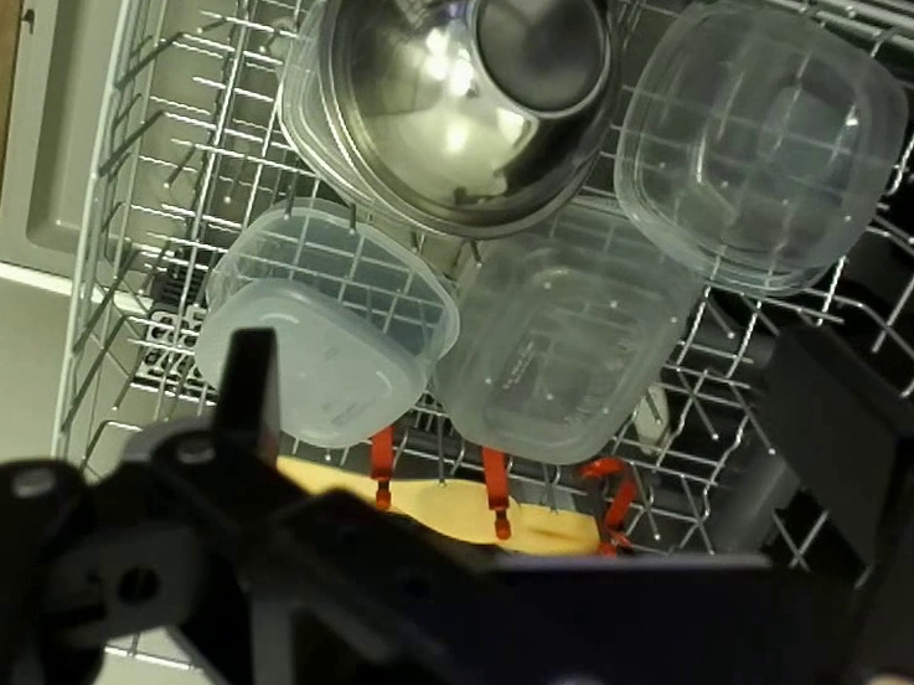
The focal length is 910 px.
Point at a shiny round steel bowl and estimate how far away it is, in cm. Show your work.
Pixel: (449, 97)
Endpoints: (301, 28), (605, 117)
Size in pixels = sqrt((605 - 301)**2 + (117 - 28)**2) = 317 px
Physical size ~ 18.1 cm
Depth = focal length * physical size / size in pixels = 910 * 18.1 / 317 = 52.0 cm
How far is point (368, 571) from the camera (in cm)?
8.7
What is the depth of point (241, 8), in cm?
58.8
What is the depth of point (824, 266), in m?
0.558
